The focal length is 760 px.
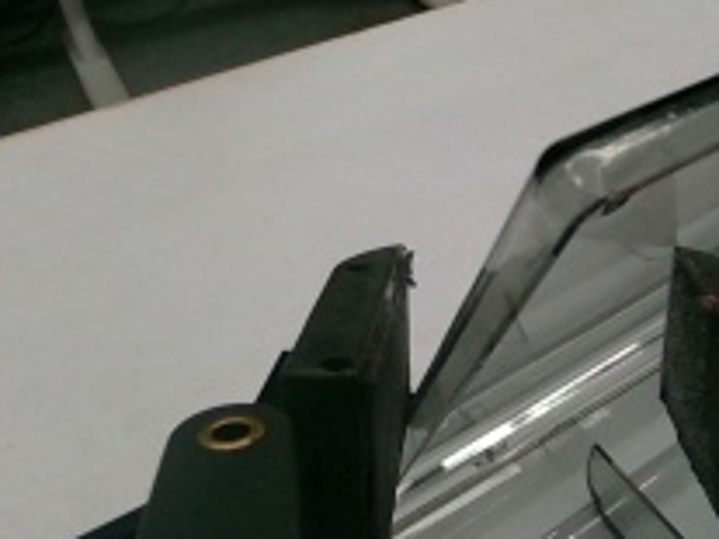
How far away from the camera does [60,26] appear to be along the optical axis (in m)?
1.749

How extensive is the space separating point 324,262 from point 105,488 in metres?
0.101

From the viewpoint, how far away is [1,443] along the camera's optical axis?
0.232m

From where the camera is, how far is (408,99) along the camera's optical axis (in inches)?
13.39

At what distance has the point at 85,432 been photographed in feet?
0.763

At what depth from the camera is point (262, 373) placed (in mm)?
241

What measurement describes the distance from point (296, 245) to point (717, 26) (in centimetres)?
25.8

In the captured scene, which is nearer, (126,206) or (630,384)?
(630,384)

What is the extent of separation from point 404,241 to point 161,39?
1.566 metres

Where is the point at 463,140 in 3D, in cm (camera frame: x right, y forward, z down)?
(4.5, 31.7, -5.4)

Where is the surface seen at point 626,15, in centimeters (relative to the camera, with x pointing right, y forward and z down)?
(14.1, 38.2, -13.4)

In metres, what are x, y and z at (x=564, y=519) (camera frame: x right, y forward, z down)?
(0.055, 0.197, 0.067)

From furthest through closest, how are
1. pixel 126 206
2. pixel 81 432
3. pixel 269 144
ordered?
pixel 269 144 → pixel 126 206 → pixel 81 432

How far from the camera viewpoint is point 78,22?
1531mm

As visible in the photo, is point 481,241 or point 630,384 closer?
point 630,384

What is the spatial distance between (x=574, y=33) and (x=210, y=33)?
1465mm

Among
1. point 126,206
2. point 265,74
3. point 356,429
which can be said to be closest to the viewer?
point 356,429

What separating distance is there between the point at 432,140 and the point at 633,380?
162 millimetres

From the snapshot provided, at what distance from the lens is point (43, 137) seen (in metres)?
0.334

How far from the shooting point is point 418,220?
11.21 inches

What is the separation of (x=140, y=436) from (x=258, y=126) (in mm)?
150

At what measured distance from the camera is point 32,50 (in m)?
1.689

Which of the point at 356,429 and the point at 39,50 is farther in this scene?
the point at 39,50
